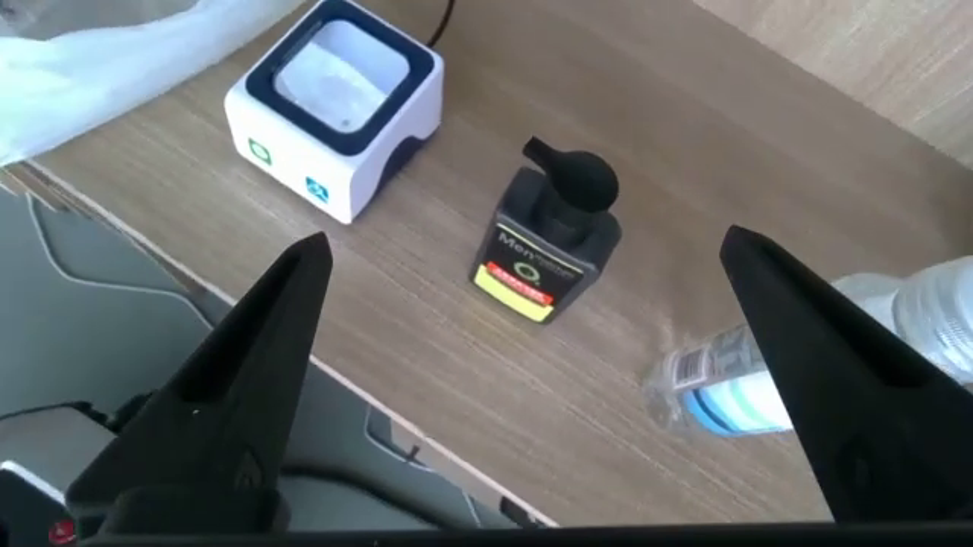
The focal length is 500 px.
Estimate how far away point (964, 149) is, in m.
0.444
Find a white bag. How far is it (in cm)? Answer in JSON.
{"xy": [79, 76], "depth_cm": 28.1}
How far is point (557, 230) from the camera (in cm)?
23.7
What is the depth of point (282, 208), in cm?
33.2
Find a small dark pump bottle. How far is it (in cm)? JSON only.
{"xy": [552, 237], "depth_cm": 24.3}
